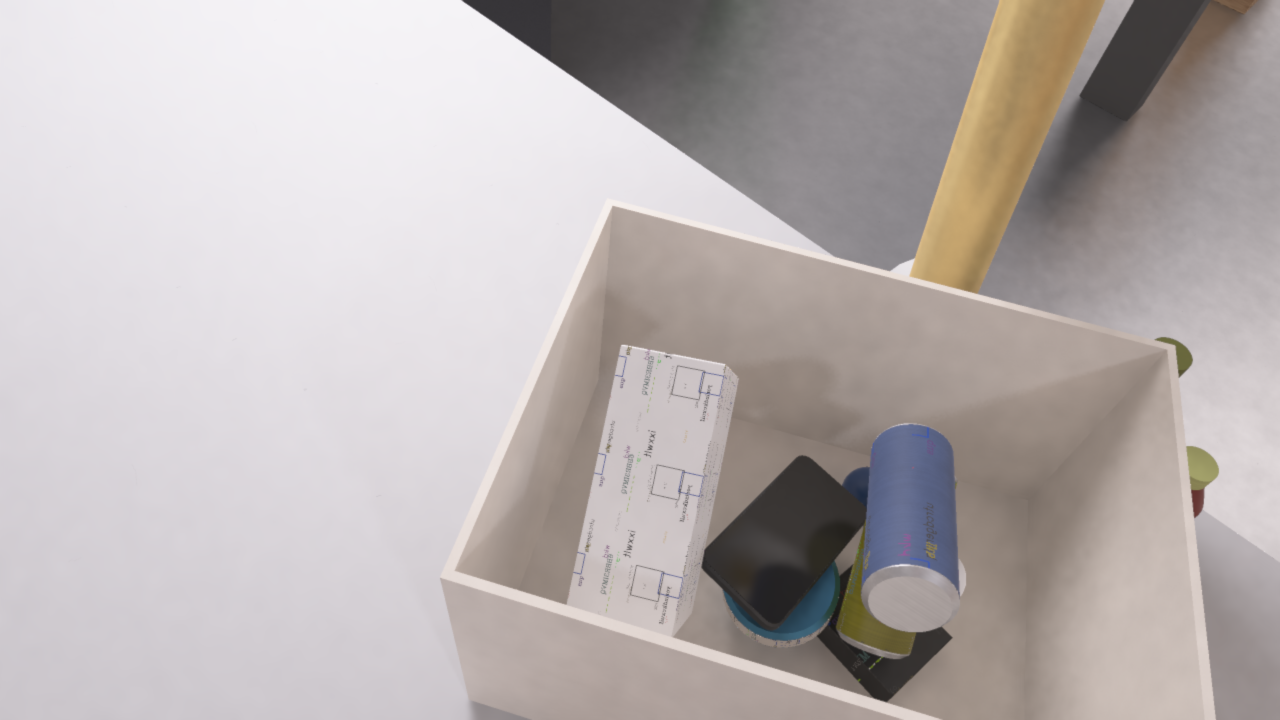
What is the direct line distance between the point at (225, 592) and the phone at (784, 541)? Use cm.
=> 41.7 centimeters
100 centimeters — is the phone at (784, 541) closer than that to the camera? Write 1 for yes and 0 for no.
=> 1
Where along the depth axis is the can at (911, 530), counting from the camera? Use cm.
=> 51.1 centimeters
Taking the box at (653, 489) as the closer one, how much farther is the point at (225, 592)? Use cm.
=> 14.6 centimeters
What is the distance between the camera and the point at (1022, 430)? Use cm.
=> 70.9 centimeters
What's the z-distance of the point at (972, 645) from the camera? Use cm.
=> 69.7 centimeters
